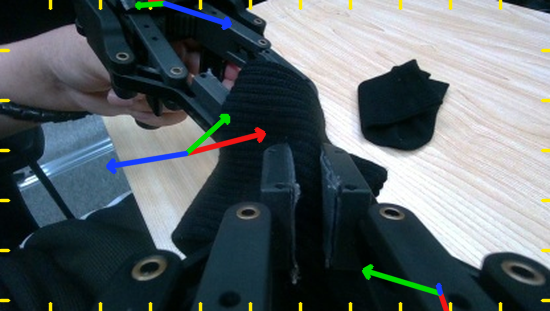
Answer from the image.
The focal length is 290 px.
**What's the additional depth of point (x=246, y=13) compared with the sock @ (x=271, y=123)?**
7.4 cm

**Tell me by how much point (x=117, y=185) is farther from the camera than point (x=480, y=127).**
74.6 cm

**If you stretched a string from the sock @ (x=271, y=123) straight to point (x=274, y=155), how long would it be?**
1.2 cm

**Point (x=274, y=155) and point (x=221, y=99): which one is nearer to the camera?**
point (x=274, y=155)

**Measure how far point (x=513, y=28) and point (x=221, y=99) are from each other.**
48.3 cm

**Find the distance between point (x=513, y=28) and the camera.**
40.3 cm

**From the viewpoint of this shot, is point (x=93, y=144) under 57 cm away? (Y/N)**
N

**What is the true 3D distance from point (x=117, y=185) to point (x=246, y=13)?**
104.2 cm

